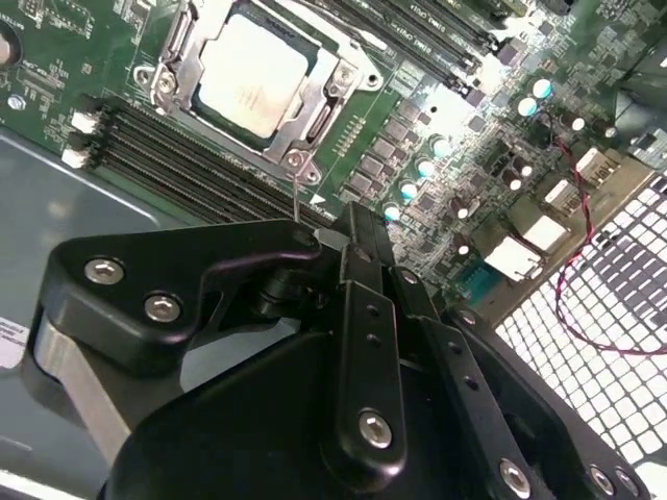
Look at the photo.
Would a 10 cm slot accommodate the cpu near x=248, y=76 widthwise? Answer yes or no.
Yes

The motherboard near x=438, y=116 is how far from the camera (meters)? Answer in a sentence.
The range from the camera to the motherboard near x=438, y=116 is 0.200 m.

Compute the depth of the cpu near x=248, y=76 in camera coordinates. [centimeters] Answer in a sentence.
The estimated depth of the cpu near x=248, y=76 from the camera is 18.9 cm.

